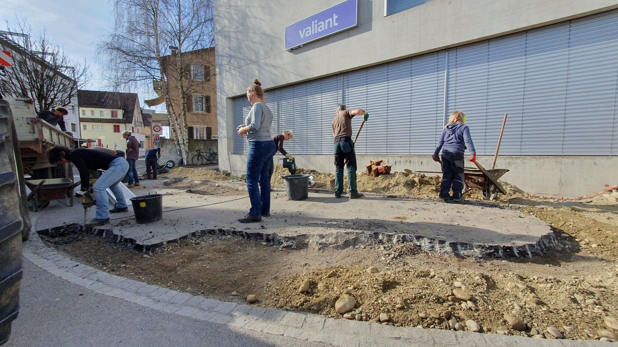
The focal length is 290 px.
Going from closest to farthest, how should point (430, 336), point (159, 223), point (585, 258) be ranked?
1. point (430, 336)
2. point (585, 258)
3. point (159, 223)

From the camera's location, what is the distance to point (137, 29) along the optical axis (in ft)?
45.1

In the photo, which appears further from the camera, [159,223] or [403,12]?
[403,12]

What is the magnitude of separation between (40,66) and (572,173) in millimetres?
19946

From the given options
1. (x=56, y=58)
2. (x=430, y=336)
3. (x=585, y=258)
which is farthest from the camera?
(x=56, y=58)

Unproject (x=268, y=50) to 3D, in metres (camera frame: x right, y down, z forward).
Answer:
(-1.55, -4.77, 11.15)

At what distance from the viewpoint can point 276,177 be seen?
9586 mm

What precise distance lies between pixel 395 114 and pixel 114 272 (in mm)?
7261

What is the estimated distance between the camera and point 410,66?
304 inches

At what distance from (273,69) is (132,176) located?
6.17 meters

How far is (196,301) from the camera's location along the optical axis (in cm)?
234

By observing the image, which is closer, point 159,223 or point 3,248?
point 3,248

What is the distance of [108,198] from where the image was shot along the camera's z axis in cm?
539

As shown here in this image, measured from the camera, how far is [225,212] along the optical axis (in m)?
5.00

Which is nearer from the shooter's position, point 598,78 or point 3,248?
point 3,248

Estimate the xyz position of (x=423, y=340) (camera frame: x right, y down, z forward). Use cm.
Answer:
(71, 104, 179)

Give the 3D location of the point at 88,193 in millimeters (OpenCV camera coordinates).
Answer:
(-3095, 283, 4047)

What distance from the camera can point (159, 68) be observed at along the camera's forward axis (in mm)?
14664

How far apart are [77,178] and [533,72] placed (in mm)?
14887

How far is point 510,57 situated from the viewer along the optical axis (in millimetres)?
6309

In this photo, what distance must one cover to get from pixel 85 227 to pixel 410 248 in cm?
462

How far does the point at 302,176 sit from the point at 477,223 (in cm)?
312

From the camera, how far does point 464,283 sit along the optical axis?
93.6 inches
